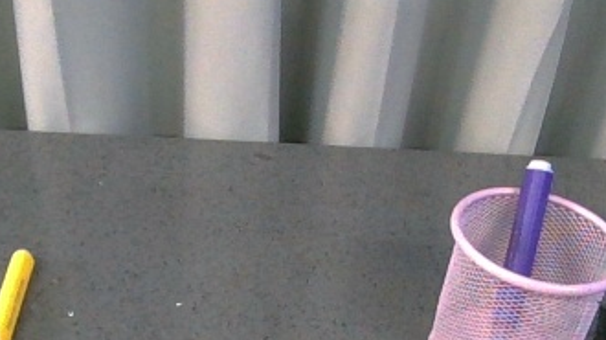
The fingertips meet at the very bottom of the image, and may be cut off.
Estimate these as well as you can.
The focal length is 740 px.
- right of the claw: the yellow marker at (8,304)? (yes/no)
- no
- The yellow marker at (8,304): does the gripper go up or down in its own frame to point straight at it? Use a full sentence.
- To aim directly at the yellow marker at (8,304), the end effector must shift, in its own frame, down.
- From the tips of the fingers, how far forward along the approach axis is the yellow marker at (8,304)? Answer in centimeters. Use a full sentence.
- The approach depth from the fingertips to the yellow marker at (8,304) is about 27.8 centimeters.
